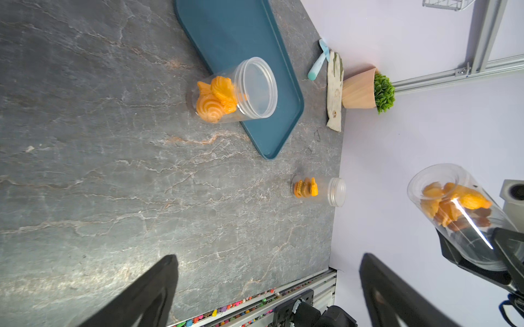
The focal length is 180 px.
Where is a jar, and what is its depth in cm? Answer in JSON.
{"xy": [237, 94], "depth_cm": 20.1}
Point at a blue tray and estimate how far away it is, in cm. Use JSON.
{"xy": [232, 29], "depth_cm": 32.7}
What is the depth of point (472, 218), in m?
0.195
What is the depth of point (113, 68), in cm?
20.7
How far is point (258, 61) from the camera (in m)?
0.211
